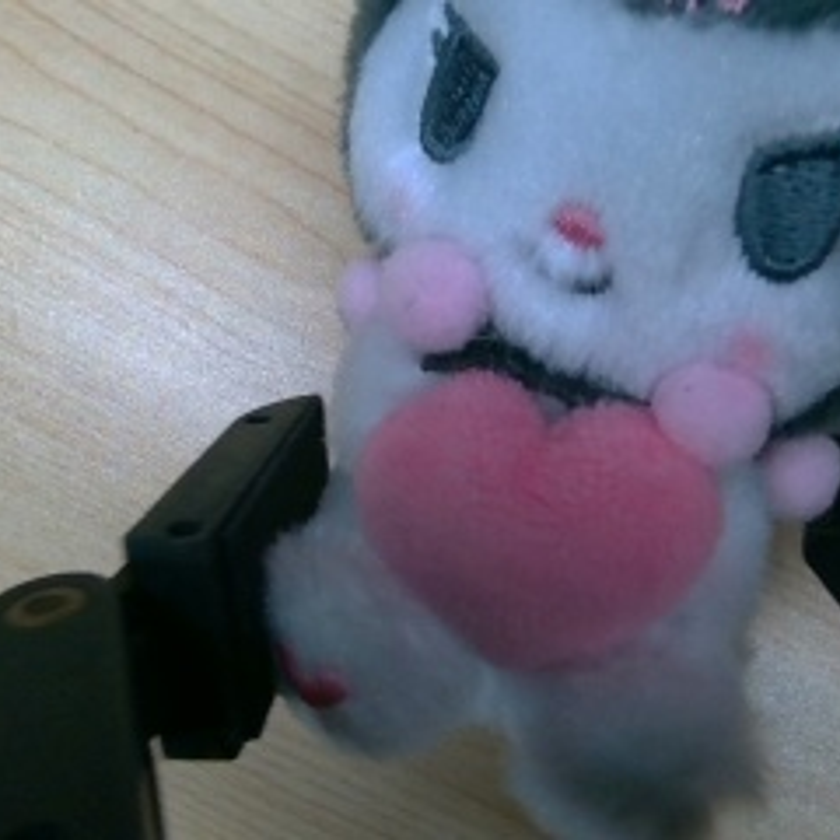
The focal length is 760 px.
Tell me if the pink heart is wider than 6 cm. Format: JSON

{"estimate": false}

From this vantage point, how far off is the small plush doll in cm? No need to be exact. Format: JSON

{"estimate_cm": 5}

How far are the pink heart @ (540, 523) and the small plush doll @ (726, 208) from each other in cm? No need to be exact. Format: JSON

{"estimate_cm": 3}

